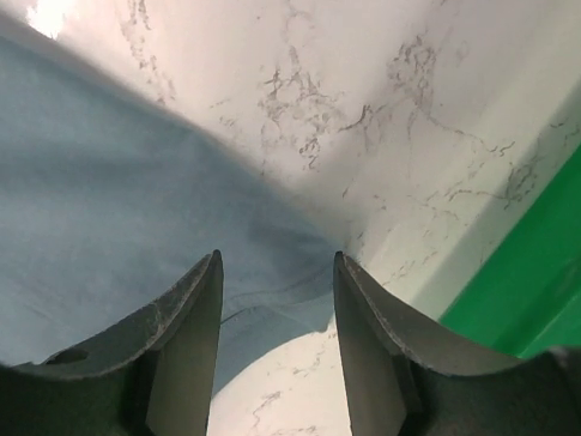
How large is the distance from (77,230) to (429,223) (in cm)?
15.1

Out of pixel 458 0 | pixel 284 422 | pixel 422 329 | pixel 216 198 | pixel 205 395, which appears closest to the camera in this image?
pixel 422 329

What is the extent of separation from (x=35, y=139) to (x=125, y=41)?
0.055 meters

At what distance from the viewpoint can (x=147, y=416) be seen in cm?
6.8

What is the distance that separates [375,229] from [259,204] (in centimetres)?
5.1

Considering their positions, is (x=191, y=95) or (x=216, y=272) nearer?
(x=216, y=272)

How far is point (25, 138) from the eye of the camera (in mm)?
182

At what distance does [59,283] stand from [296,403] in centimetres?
13.2

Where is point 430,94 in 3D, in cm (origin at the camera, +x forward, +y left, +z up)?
(17.6, -5.3, 4.7)

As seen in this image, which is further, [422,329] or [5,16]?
[5,16]

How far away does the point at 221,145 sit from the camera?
18.4cm

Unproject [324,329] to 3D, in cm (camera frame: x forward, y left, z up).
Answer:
(22.5, -1.6, -5.3)

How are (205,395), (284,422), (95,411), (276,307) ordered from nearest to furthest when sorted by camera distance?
(95,411), (205,395), (276,307), (284,422)

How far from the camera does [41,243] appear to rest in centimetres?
20.3

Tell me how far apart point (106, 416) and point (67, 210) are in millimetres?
162

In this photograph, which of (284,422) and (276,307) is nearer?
(276,307)

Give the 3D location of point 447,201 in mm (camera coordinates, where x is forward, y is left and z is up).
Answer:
(196, -65, 7)

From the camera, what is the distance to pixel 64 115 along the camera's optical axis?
0.178 metres

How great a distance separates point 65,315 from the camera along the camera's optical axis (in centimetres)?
22.0

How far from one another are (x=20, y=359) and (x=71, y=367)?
7.98 inches

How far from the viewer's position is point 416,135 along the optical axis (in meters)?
0.183

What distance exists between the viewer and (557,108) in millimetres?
179

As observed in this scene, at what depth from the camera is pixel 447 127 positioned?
0.182 metres
